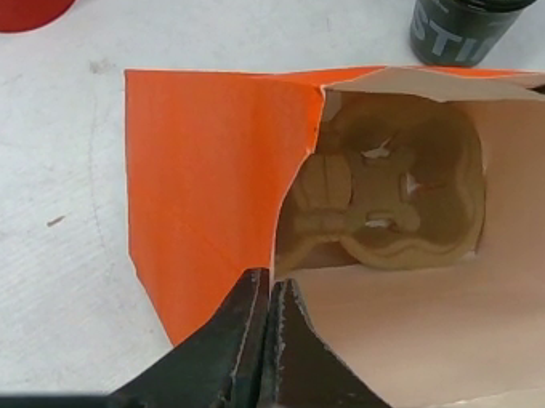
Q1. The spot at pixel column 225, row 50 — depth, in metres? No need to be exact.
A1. 0.50 m.

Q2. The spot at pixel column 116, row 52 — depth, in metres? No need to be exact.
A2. 0.50 m.

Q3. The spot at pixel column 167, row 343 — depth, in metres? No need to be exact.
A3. 0.41 m.

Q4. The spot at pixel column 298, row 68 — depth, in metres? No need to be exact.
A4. 0.50 m.

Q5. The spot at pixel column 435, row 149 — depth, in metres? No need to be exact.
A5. 0.39 m.

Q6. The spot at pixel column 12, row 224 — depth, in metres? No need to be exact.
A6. 0.43 m.

